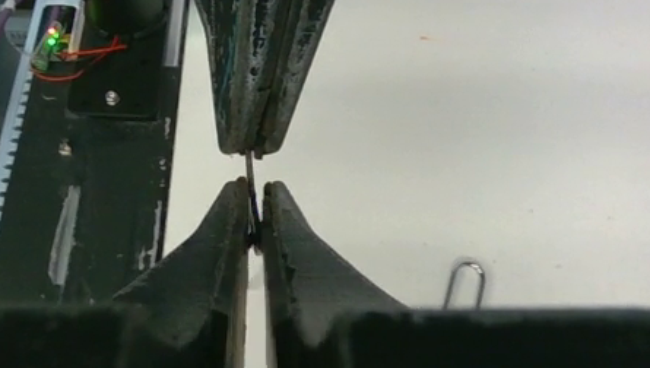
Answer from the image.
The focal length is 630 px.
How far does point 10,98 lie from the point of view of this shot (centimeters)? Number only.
47.0
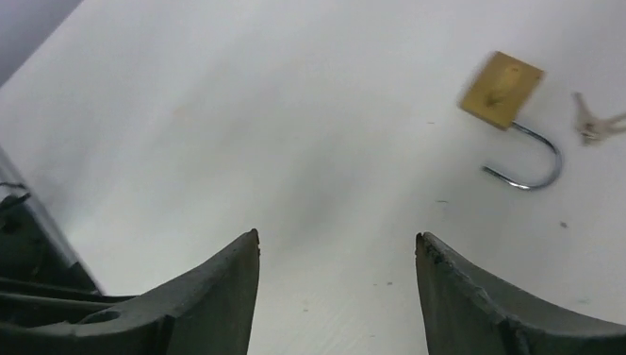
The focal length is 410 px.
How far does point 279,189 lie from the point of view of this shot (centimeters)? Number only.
43.0
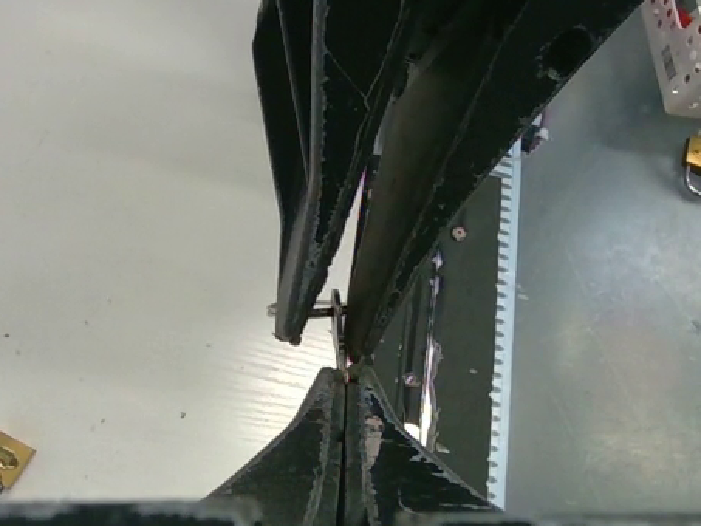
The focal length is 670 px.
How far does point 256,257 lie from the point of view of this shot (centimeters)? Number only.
48.8
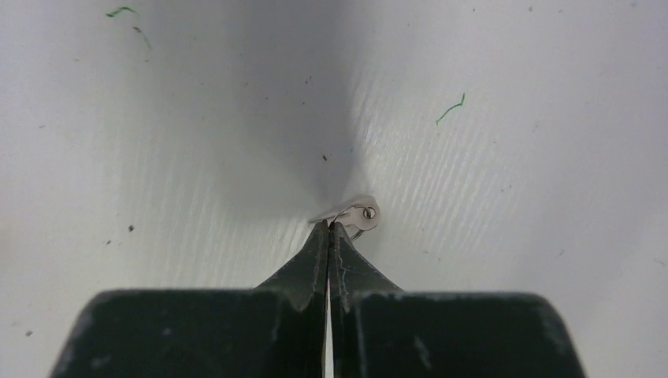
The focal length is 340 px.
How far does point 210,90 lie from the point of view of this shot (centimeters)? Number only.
13.7
